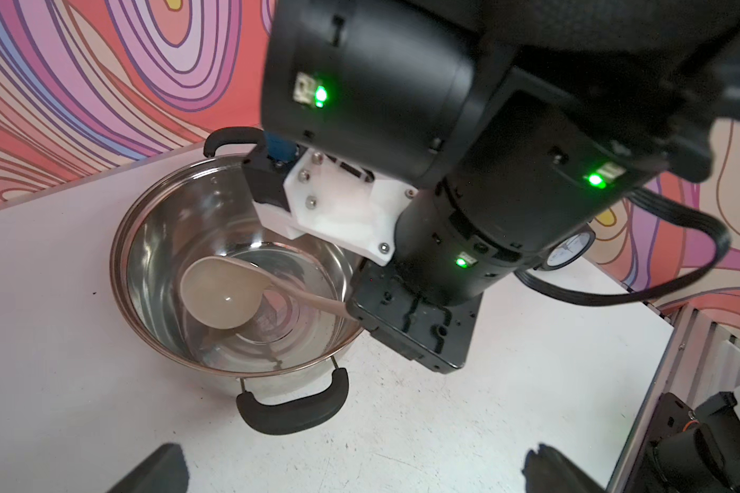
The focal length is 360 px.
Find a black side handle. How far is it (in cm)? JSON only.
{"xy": [297, 415], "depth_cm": 25.5}
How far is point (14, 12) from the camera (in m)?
0.39
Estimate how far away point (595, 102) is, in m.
0.10
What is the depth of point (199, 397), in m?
0.37
